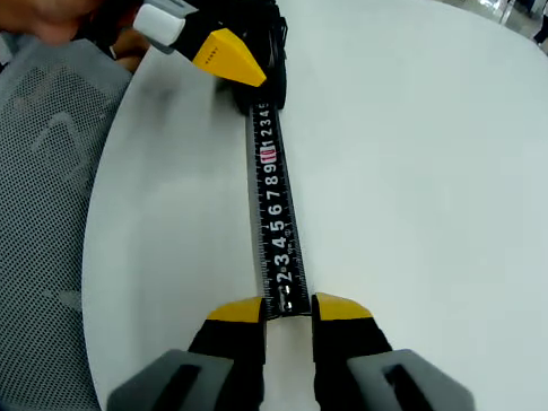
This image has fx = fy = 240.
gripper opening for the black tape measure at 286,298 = 2.1 cm
